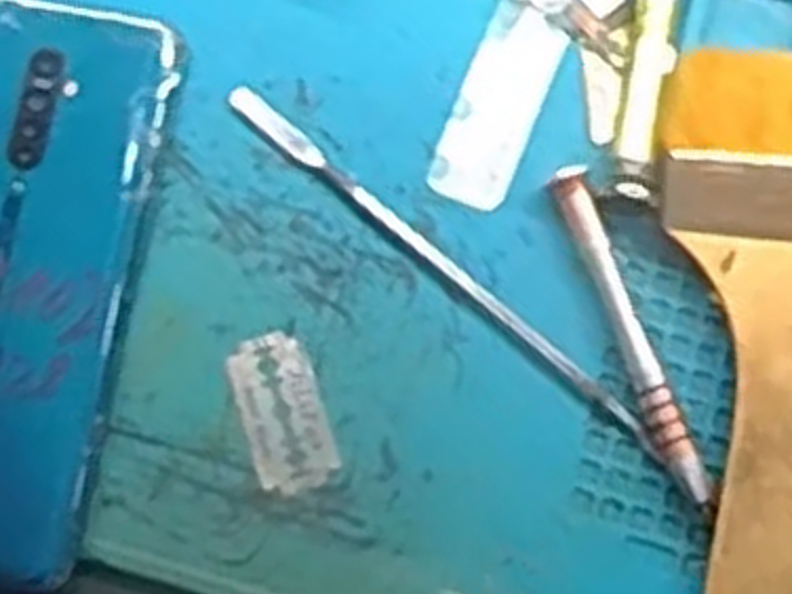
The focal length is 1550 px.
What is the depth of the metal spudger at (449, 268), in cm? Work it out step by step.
Edge pixels: (230, 91), (657, 454)
True size ≈ 15.4 cm
Size in the image = sqrt((657 - 230)^2 + (454 - 91)^2) = 560 px
Depth = focal length * true size / size in the image = 1550 * 15.4 / 560 = 42.6 cm
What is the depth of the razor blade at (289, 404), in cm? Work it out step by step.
Edge pixels: (259, 335), (305, 493)
True size ≈ 4.4 cm
Size in the image = sqrt((305 - 259)^2 + (493 - 335)^2) = 165 px
Depth = focal length * true size / size in the image = 1550 * 4.4 / 165 = 41.3 cm
